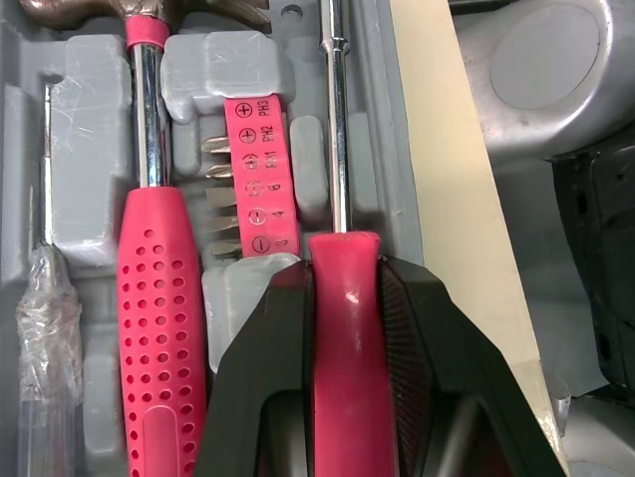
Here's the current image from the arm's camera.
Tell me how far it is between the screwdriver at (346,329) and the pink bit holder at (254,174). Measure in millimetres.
~49 millimetres
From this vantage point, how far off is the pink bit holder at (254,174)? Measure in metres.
~0.109 metres
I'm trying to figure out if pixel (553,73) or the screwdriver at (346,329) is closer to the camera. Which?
the screwdriver at (346,329)
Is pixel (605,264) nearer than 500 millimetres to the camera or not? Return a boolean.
true
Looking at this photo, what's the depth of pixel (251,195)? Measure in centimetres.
~10.8 centimetres
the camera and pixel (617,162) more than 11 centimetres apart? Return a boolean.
true
